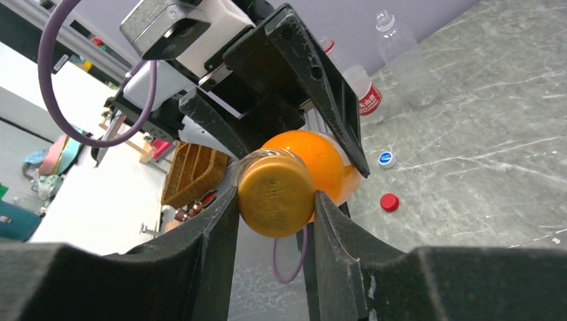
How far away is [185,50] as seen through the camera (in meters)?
0.210

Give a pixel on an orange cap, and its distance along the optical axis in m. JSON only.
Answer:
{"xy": [275, 192], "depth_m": 0.138}

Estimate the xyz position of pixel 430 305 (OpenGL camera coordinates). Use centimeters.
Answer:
(1.5, -1.5, -3.0)

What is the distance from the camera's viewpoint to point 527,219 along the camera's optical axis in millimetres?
384

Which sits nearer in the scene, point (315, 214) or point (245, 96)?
point (315, 214)

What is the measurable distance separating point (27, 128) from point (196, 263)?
3664mm

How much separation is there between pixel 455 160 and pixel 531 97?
150 mm

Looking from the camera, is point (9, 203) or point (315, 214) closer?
point (315, 214)

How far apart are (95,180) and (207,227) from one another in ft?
10.517

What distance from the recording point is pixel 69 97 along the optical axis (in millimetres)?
2724

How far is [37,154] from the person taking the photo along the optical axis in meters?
2.610

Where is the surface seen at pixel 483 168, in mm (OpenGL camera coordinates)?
(307, -15, -453)

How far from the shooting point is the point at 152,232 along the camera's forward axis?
2.930 m

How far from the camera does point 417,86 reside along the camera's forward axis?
55.5 centimetres

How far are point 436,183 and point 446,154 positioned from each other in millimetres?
57

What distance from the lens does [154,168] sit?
3.429 meters

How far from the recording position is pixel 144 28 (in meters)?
0.171

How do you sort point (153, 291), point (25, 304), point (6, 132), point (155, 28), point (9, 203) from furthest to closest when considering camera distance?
1. point (6, 132)
2. point (9, 203)
3. point (155, 28)
4. point (153, 291)
5. point (25, 304)

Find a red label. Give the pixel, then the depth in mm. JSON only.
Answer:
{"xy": [364, 93], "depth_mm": 590}
